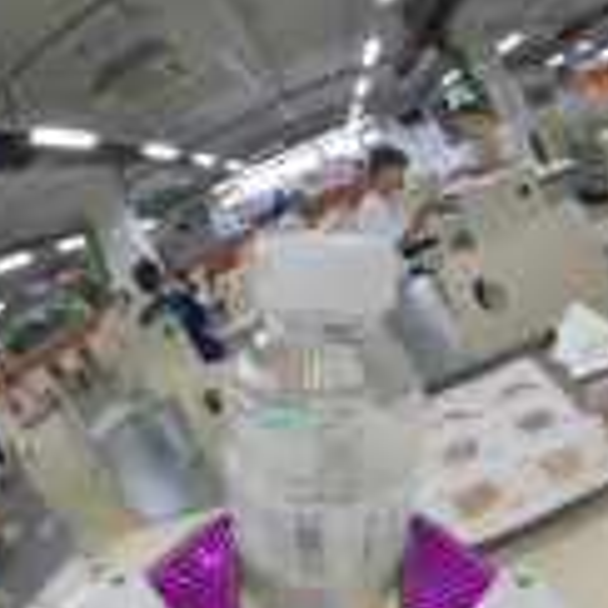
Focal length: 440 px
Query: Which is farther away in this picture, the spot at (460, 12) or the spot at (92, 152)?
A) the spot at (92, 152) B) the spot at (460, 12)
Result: B)
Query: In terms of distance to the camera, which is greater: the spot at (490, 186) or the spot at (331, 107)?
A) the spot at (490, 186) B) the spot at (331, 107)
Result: B)
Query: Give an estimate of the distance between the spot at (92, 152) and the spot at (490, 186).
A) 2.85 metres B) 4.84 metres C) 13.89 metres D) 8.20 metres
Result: B)
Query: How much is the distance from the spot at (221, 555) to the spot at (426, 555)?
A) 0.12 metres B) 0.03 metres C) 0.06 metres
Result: C)
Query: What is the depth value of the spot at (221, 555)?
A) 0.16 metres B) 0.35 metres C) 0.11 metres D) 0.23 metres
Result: C)
